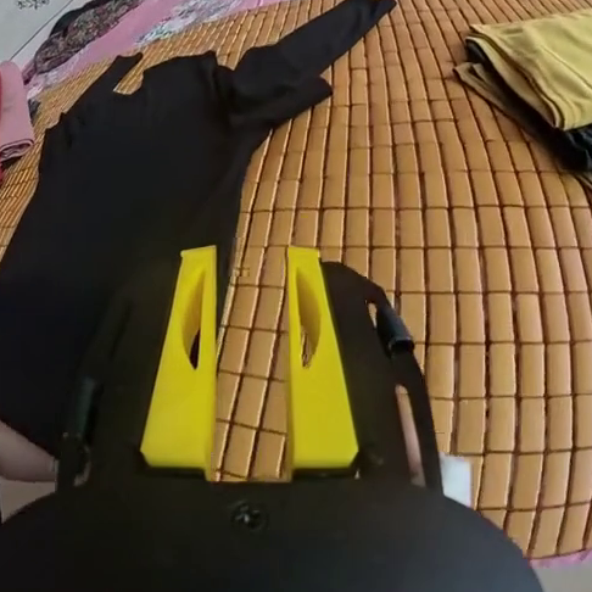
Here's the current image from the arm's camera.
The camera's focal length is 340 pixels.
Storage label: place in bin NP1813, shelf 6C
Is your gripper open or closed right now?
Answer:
My gripper is open.
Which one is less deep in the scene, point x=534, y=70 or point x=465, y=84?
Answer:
point x=534, y=70
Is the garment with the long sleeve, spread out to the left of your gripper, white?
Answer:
No, it's black.
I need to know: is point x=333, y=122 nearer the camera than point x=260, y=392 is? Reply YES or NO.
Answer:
NO
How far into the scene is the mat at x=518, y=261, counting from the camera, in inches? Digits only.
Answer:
9.1
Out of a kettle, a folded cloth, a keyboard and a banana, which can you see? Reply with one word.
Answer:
Cloth
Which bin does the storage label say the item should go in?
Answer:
Bin NP1813
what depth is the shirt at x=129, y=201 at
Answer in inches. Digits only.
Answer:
14.4
